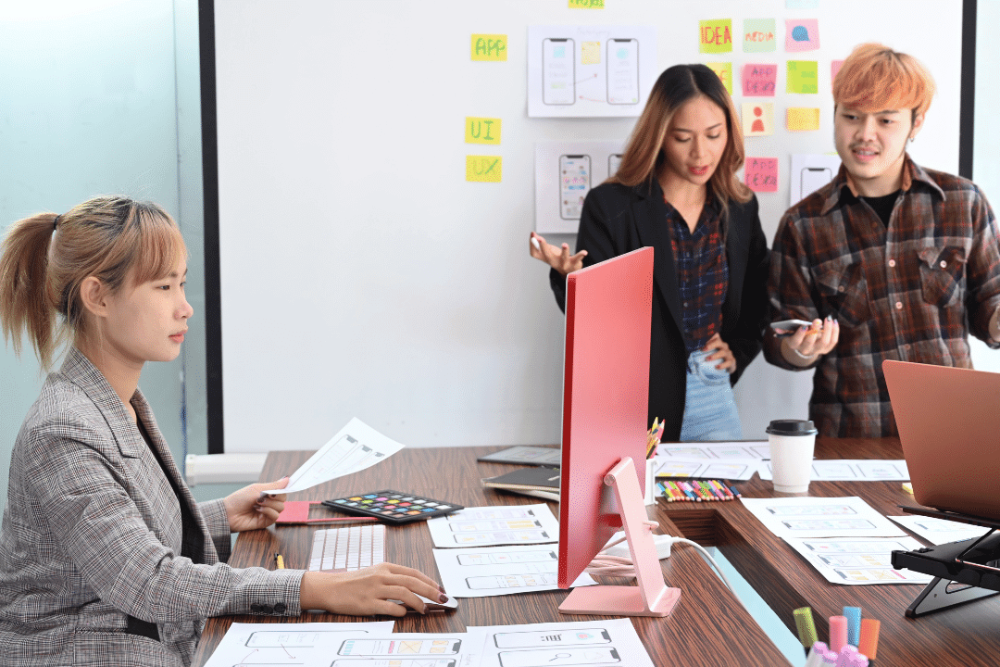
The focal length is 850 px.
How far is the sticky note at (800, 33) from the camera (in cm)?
277.7
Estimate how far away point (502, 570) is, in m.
1.22
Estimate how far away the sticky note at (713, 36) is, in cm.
274.0
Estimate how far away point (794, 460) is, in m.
1.58
